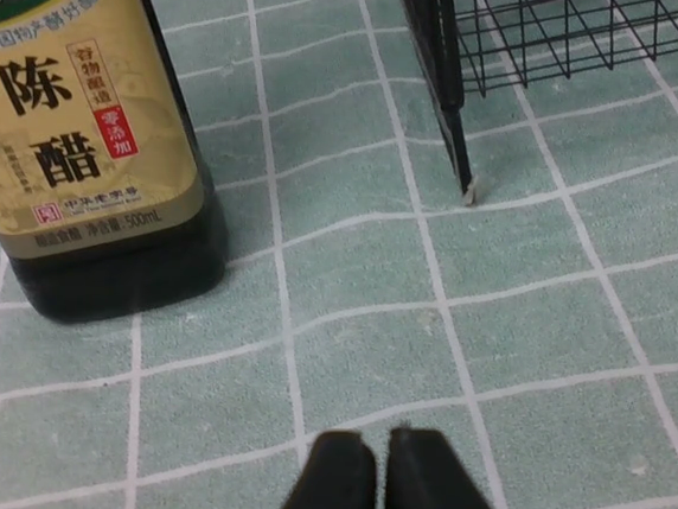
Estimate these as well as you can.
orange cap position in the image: not in this picture
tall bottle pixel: <30, 50>
